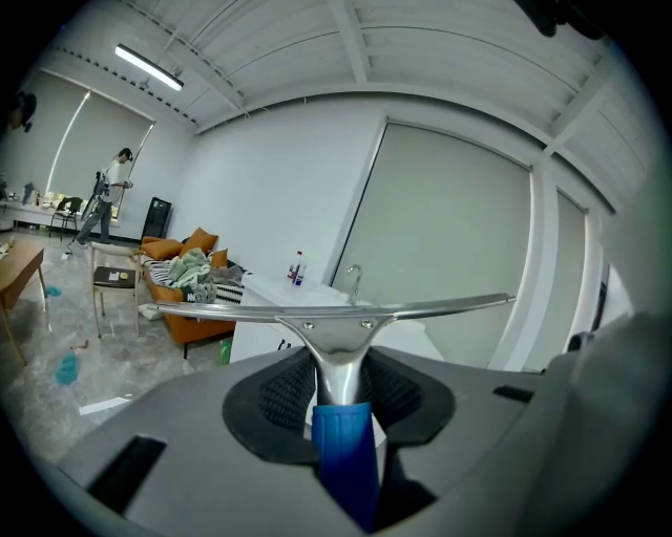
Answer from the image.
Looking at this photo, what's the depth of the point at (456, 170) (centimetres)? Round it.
Approx. 106 cm.

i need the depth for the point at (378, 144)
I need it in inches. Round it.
Approx. 49 in.

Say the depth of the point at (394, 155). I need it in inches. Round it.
Approx. 49 in.

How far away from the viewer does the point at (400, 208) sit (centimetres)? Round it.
Approx. 120 cm.

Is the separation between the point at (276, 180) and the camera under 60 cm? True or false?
False.

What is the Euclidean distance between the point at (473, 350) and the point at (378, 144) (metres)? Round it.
Approx. 2.00 m.

